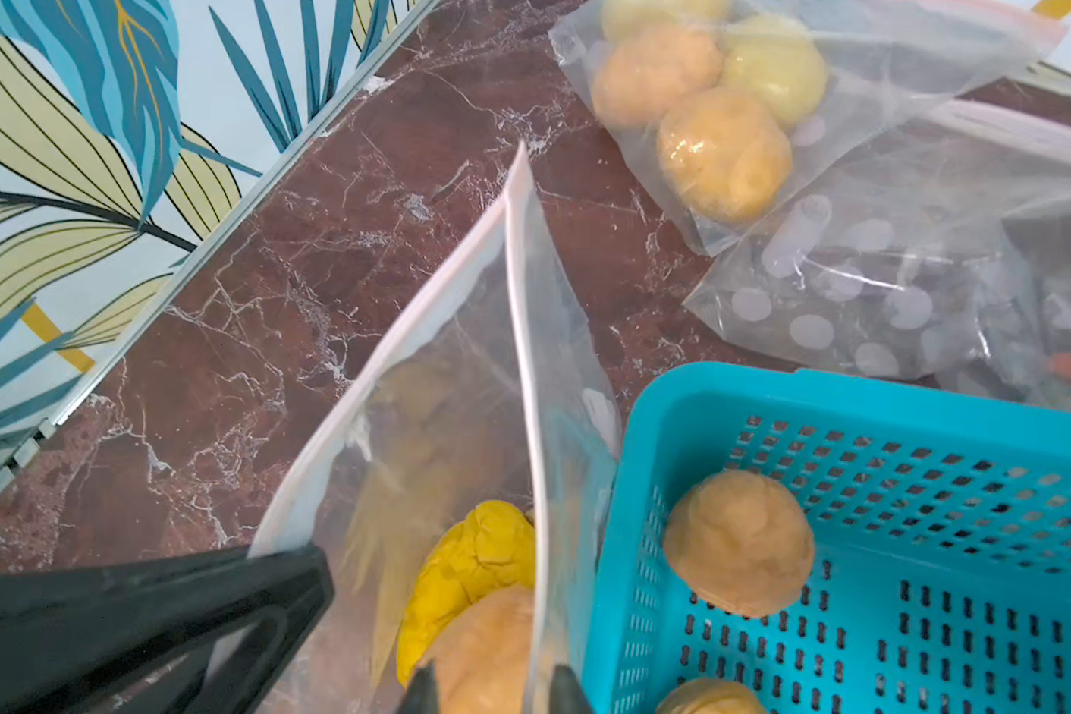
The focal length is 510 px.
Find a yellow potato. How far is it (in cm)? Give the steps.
Location: (723, 146)
Edge pixels: (684, 101), (765, 209)
Span in pixels = √((765 - 684)² + (209 - 101)²) = 135 px
Physical span ≈ 8.5 cm
Depth = focal length × physical span / span in pixels = 510 × 8.5 / 135 = 32.1 cm
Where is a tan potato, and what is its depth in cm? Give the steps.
Location: (738, 532)
Edge pixels: (711, 603), (771, 480)
Span in pixels = √((771 - 711)² + (603 - 480)²) = 137 px
Physical span ≈ 6.0 cm
Depth = focal length × physical span / span in pixels = 510 × 6.0 / 137 = 22.3 cm
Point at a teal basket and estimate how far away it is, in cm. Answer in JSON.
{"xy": [990, 677], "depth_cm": 25.1}
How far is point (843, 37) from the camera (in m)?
0.33
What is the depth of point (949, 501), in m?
0.23
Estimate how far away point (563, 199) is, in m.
0.40
